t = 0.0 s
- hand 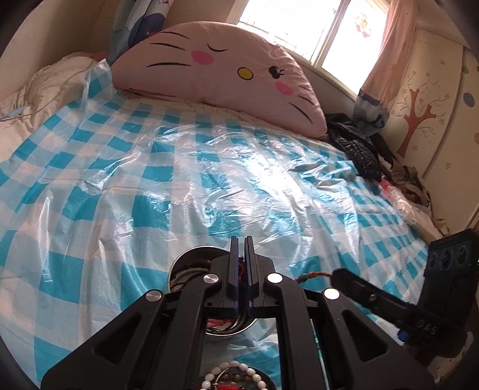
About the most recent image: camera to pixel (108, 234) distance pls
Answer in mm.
Pixel (108, 234) sits 179 millimeters from the camera.
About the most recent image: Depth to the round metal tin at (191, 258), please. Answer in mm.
The round metal tin at (191, 258) appears at a camera distance of 182 millimeters.
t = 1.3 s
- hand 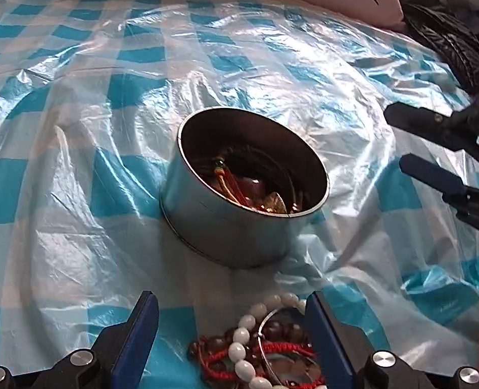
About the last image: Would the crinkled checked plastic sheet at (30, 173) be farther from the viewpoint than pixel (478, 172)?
No.
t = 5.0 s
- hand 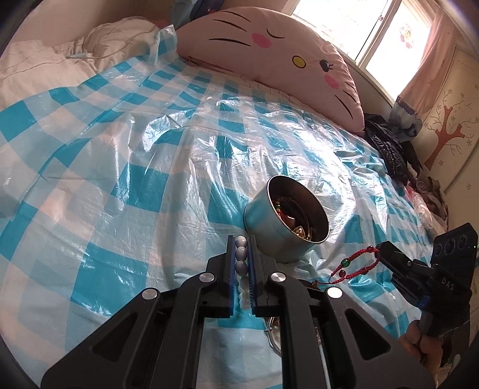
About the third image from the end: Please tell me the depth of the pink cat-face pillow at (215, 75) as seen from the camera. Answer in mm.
The pink cat-face pillow at (215, 75) lies at roughly 640 millimeters from the camera.
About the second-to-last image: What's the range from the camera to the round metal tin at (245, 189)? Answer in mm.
The range from the camera to the round metal tin at (245, 189) is 209 millimeters.
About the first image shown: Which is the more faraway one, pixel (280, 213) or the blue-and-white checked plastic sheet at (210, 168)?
Of pixel (280, 213) and the blue-and-white checked plastic sheet at (210, 168), the more distant from the viewpoint is the blue-and-white checked plastic sheet at (210, 168).
